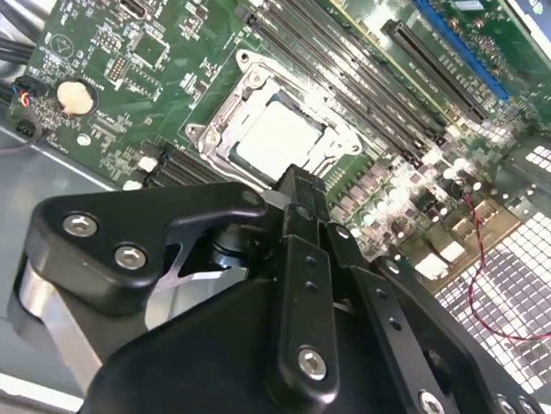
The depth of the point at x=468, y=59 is 221 mm.
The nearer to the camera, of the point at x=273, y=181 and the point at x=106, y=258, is the point at x=106, y=258.
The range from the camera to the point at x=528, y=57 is 165 mm.
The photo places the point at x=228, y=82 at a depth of 220 mm.
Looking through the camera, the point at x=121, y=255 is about 72 mm away.
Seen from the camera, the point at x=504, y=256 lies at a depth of 244 mm.
